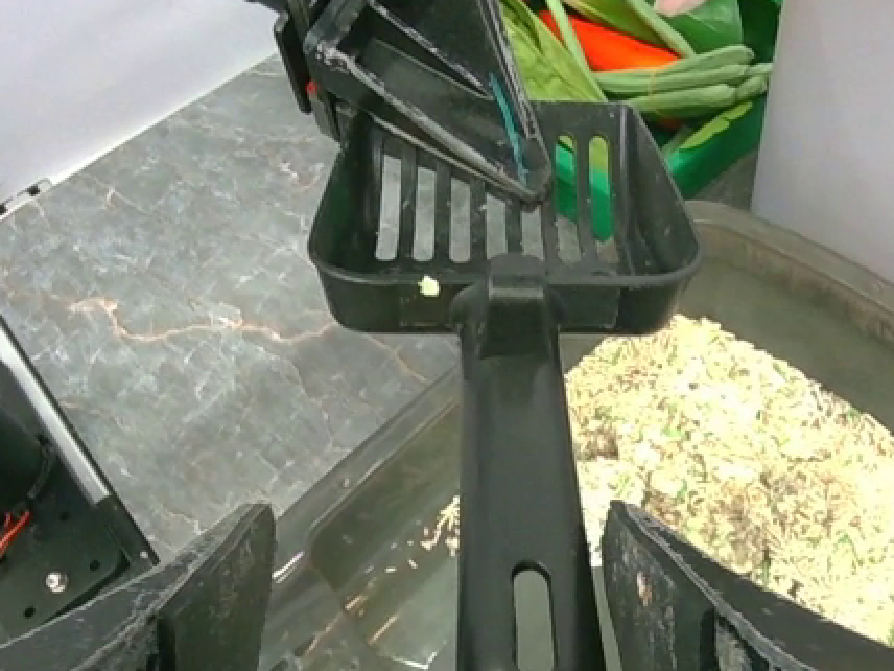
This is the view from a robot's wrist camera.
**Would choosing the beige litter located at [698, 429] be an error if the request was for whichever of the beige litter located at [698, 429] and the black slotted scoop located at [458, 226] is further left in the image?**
yes

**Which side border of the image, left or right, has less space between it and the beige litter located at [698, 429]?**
right

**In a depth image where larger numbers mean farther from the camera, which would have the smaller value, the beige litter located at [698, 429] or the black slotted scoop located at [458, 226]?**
the black slotted scoop

